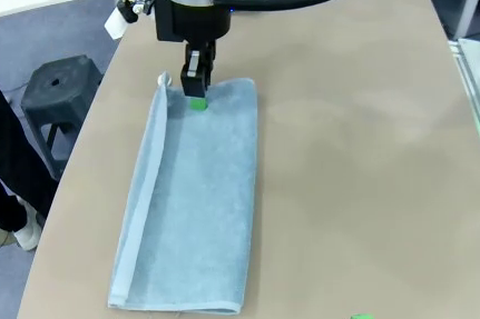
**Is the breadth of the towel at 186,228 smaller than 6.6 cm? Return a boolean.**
False

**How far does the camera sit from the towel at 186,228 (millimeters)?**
Roughly 483 mm

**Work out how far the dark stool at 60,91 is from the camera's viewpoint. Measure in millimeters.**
Roughly 1322 mm

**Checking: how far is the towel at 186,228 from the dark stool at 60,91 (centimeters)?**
Roughly 111.8 cm

